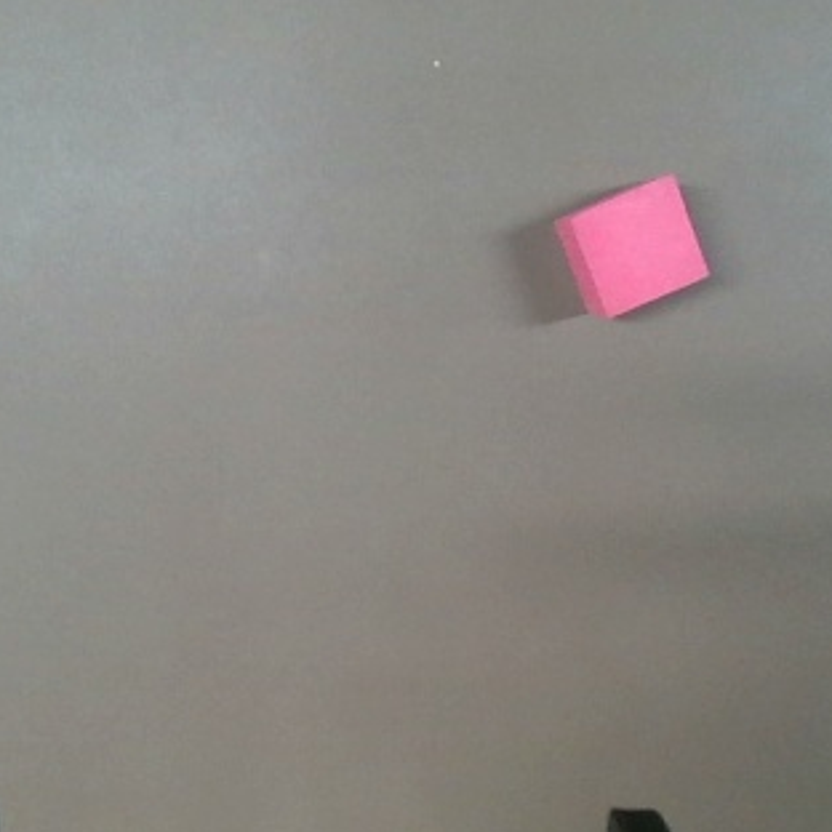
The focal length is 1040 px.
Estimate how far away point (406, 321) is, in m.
0.630
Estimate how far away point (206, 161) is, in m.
0.615
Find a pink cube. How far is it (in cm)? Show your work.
Position in the image: (636, 252)
Edges: (575, 270), (692, 226)
Apparent span = sqrt((692 - 575)^2 + (270 - 226)^2) = 125 px
Physical span: about 6.6 cm
Distance from the camera = focal length * physical span / apparent span = 1040 * 6.6 / 125 = 54.9 cm
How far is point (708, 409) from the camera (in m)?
0.633
